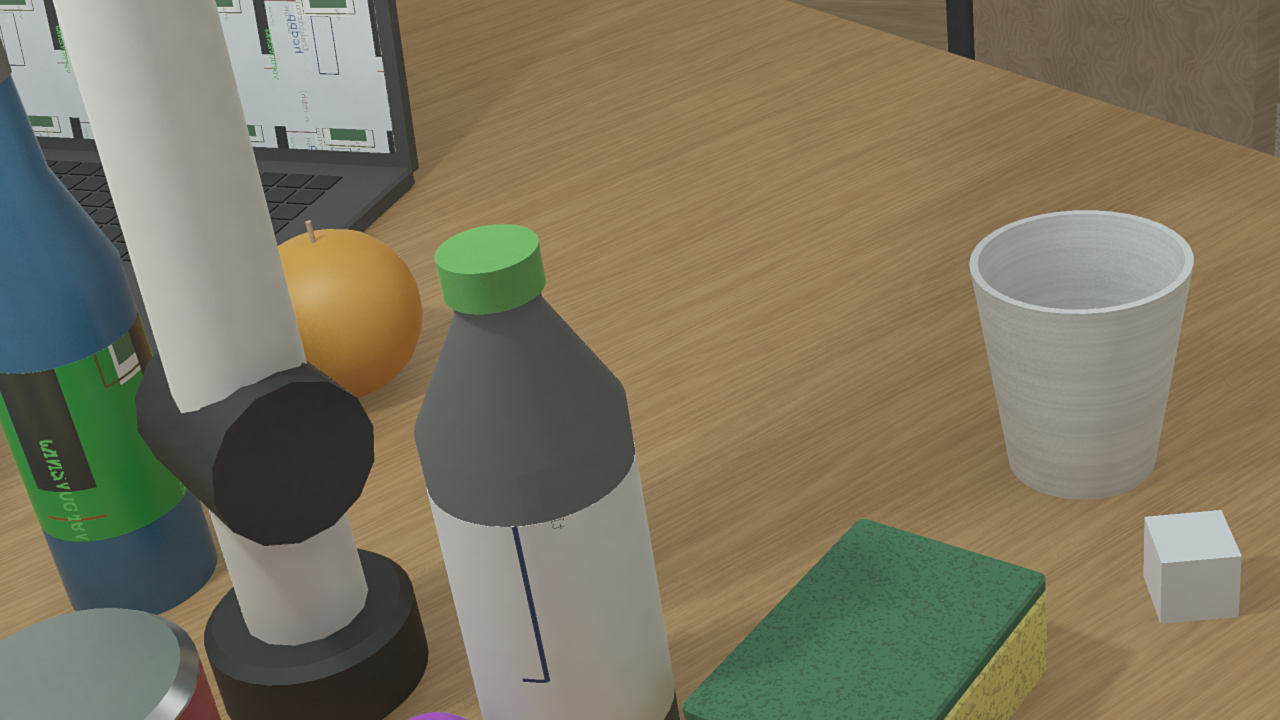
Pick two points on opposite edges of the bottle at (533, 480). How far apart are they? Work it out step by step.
Physical size ≈ 6.3 cm
Edges: (429, 498), (637, 463)
Apparent size = √((637 − 429)² + (498 − 463)²) = 211 px
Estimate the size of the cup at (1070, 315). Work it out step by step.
Physical size ≈ 11.0 cm
Edges: (1037, 490), (1091, 210)
Apparent size = √((1091 − 1037)² + (490 − 210)²) = 285 px
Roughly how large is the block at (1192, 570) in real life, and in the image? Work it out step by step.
Physical size ≈ 3.6 cm
Edges: (1188, 513), (1197, 620)
Apparent size = √((1197 − 1188)² + (620 − 513)²) = 107 px
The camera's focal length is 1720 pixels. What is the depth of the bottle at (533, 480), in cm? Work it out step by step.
Distance = focal length × physical size ÷ apparent size = 1720 × 6.3 ÷ 211 = 51.4 cm
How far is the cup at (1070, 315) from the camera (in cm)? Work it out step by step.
Distance = focal length × physical size ÷ apparent size = 1720 × 11.0 ÷ 285 = 66.4 cm
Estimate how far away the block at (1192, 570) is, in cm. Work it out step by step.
Distance = focal length × physical size ÷ apparent size = 1720 × 3.6 ÷ 107 = 57.9 cm
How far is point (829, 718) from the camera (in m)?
0.513
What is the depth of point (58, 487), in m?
0.638
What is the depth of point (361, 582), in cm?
60.1
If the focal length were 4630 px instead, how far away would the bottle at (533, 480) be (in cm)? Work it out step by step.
Distance = focal length × physical size ÷ apparent size = 4630 × 6.3 ÷ 211 = 138.2 cm
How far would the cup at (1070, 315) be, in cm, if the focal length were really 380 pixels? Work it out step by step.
Distance = focal length × physical size ÷ apparent size = 380 × 11.0 ÷ 285 = 14.7 cm
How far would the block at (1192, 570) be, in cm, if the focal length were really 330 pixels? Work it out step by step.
Distance = focal length × physical size ÷ apparent size = 330 × 3.6 ÷ 107 = 11.1 cm
